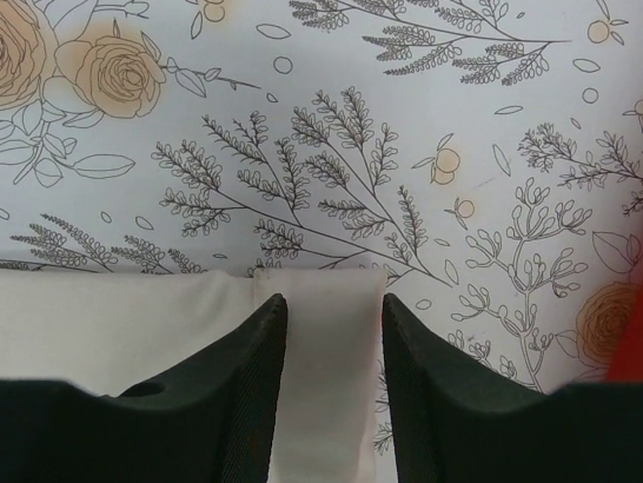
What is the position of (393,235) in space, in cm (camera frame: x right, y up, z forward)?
(2.8, 0.2, 17.8)

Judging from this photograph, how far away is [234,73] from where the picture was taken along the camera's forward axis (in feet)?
0.52

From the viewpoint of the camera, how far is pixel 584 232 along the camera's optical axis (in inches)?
7.29

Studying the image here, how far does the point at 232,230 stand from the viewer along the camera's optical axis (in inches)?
6.77

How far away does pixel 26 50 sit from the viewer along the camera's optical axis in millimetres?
152

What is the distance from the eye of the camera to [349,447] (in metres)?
0.18

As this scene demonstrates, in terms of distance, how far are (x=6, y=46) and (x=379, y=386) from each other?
0.18 metres

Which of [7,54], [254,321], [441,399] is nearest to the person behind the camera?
[441,399]

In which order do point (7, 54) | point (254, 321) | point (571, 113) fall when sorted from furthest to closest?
point (571, 113) > point (7, 54) > point (254, 321)

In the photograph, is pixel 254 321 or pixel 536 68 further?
pixel 536 68

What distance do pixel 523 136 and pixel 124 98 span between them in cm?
14.5

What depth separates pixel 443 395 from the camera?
0.07 metres

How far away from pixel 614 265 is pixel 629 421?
188 millimetres

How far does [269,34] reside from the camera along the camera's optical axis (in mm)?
158

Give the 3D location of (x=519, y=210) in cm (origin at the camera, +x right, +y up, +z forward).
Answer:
(7.9, 1.2, 18.0)

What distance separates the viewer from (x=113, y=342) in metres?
0.17

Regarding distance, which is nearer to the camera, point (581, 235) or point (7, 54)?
point (7, 54)

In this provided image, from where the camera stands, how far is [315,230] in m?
0.17

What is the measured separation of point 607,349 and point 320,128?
0.16 m

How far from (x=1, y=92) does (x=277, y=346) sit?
0.12 metres

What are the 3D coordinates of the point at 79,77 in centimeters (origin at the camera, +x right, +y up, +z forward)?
(-8.1, 5.5, 15.6)
